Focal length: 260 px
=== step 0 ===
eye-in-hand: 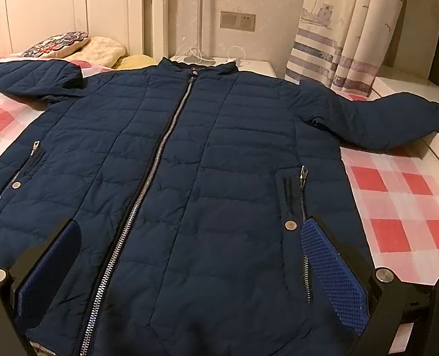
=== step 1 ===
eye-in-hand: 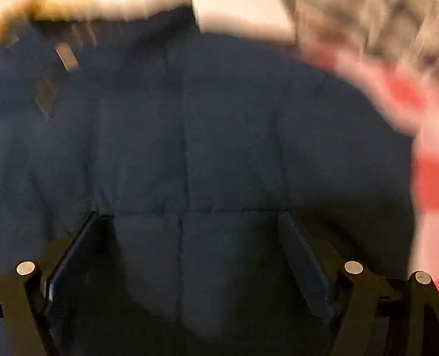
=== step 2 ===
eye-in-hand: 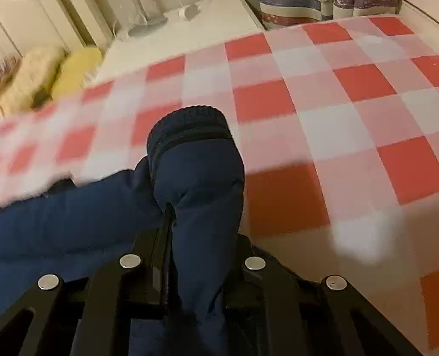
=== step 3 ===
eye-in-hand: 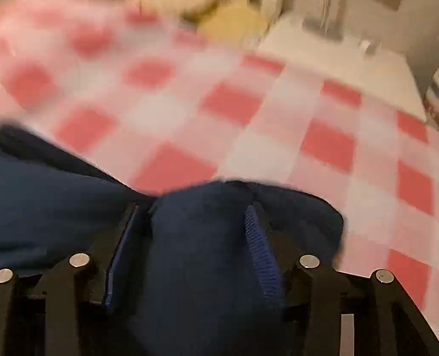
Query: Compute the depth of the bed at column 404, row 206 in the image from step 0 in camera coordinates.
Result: It's 33 cm away.
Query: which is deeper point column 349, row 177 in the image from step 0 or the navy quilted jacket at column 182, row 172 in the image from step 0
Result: Point column 349, row 177 in the image from step 0 is deeper.
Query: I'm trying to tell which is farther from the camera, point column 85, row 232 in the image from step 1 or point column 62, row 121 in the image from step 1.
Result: It's point column 62, row 121 in the image from step 1.
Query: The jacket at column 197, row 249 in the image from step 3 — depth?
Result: It's roughly 11 cm from the lens.
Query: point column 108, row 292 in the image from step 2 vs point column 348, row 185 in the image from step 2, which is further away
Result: Point column 348, row 185 in the image from step 2 is farther.
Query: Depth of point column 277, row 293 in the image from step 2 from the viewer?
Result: That's 7 cm.
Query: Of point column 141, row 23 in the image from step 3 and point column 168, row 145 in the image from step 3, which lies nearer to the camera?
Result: Point column 168, row 145 in the image from step 3 sits closer.
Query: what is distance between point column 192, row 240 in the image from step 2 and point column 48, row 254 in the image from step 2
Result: Close to 15 cm.
